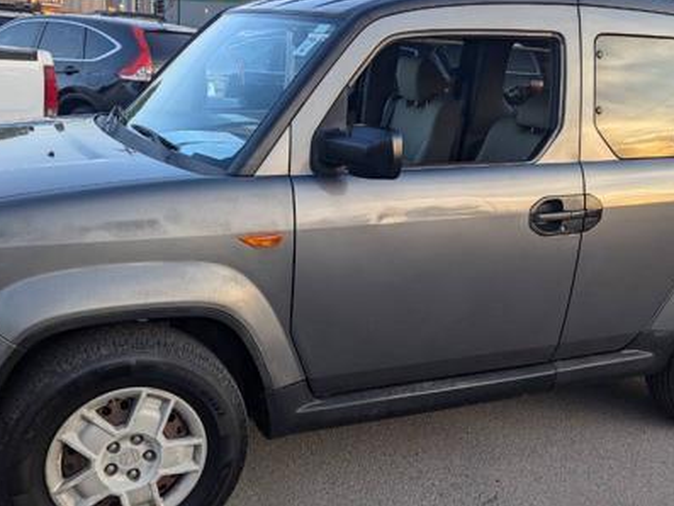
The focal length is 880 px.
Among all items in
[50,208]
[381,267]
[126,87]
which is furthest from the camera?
[126,87]

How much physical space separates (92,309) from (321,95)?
107cm

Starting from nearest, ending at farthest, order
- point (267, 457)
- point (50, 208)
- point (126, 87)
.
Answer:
point (50, 208) < point (267, 457) < point (126, 87)

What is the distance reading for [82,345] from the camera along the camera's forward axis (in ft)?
8.98

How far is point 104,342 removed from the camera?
108 inches

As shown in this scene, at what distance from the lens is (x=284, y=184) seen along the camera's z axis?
2968 millimetres

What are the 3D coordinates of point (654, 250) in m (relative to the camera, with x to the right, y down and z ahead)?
(1.32, -0.01, 3.69)

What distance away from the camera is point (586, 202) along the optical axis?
348 cm

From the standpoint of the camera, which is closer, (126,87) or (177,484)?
(177,484)

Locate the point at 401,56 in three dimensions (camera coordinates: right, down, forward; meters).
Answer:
(0.27, -0.81, 3.68)

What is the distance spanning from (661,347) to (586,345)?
1.39ft

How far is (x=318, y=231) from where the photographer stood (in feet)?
9.80

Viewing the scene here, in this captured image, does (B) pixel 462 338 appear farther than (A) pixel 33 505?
Yes

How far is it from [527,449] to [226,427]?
1567 mm

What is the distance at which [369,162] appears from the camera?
287cm

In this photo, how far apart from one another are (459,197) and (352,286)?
0.53 metres

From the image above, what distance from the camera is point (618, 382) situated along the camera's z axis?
4757 millimetres

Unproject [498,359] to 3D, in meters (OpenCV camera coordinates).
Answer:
(0.64, 0.42, 3.52)

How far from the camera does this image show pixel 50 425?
2.71 m

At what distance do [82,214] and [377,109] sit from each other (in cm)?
167

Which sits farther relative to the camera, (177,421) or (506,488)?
(506,488)

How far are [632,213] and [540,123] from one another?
1.71 feet

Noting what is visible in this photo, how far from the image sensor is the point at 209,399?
2892 millimetres
